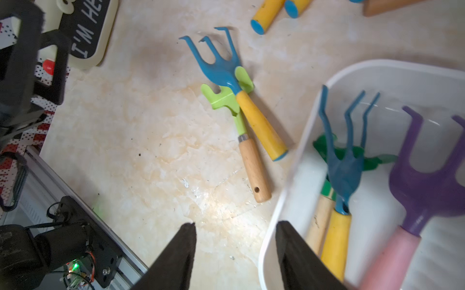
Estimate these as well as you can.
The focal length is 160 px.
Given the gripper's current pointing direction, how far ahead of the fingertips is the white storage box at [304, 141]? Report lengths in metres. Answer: approx. 0.080 m
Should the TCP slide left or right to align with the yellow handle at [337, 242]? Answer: right
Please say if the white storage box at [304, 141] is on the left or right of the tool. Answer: right
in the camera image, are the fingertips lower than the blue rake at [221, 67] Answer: yes
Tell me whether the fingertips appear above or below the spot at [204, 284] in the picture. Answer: above
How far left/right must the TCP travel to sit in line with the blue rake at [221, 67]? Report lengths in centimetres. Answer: 2.0 cm to the left
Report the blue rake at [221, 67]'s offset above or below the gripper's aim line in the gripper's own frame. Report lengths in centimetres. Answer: 7.3 cm up
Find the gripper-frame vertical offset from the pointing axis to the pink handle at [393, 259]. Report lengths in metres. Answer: 0.080 m down
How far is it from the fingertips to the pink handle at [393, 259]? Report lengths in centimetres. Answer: approx. 17.8 cm
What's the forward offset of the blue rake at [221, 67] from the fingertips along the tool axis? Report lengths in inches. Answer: approx. 7.5 in
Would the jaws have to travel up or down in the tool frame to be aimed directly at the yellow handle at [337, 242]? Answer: down
